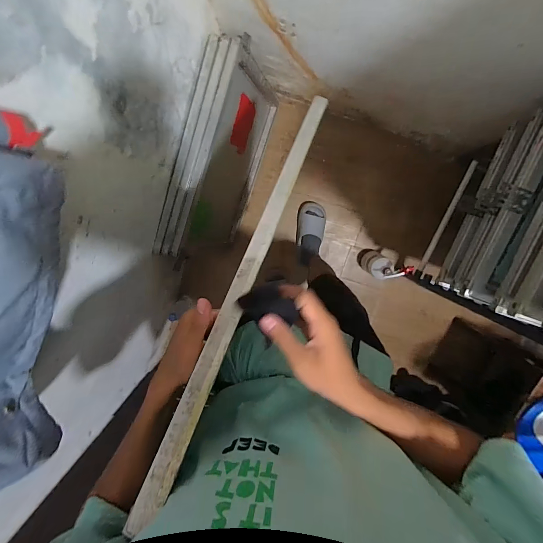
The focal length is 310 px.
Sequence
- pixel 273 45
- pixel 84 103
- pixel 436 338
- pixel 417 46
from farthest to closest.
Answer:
1. pixel 436 338
2. pixel 273 45
3. pixel 417 46
4. pixel 84 103

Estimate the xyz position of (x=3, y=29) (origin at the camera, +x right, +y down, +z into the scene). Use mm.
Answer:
(-308, -278, 334)

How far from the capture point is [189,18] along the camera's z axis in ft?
2.422

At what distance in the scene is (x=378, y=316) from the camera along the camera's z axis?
1.514m

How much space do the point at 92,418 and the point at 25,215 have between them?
0.864 meters

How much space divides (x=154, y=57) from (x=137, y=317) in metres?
0.768

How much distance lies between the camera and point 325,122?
132.0 centimetres

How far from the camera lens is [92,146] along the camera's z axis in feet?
1.804

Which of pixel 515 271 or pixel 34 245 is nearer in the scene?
pixel 34 245

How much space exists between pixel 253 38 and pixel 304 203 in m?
0.640

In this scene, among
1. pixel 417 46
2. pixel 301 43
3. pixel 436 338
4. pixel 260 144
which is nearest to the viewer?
pixel 417 46

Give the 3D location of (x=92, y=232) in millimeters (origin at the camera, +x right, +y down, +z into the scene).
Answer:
(-378, -83, 639)

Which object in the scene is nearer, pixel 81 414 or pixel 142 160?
pixel 142 160

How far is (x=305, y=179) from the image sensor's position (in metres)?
1.363

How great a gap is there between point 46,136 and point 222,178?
85.9cm

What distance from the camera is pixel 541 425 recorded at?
967 mm

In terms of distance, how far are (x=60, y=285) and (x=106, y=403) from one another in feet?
2.028

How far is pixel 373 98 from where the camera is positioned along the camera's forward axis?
1.085 m

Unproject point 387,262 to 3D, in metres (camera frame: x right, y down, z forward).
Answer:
(0.453, -0.036, 1.250)

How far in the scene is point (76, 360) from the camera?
2.477 feet

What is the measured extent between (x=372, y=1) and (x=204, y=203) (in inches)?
34.04

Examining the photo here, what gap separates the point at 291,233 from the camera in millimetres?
1397

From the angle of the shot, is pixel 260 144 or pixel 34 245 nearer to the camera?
pixel 34 245
